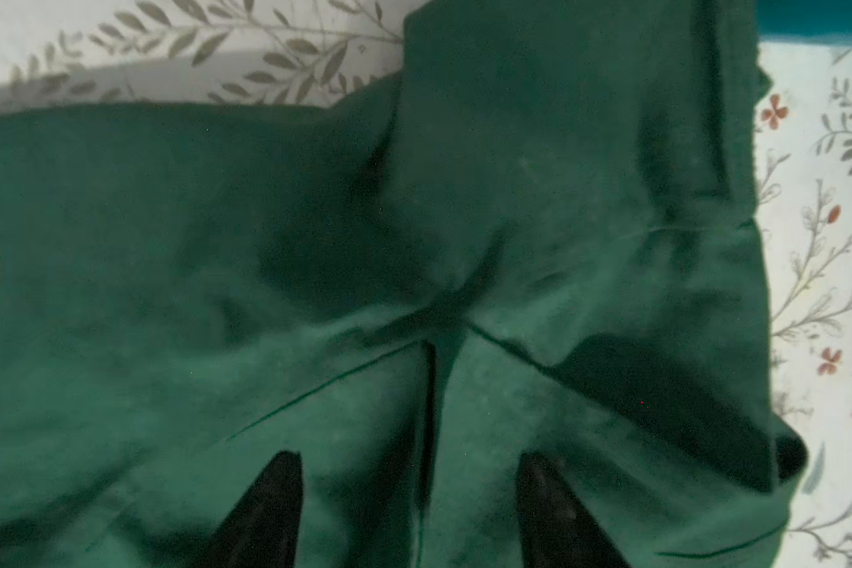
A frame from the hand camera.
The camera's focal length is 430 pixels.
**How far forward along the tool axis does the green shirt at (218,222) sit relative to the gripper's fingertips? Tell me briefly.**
Approx. 4.0 cm.

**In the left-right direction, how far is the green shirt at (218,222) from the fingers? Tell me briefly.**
4.9 cm to the left, roughly.

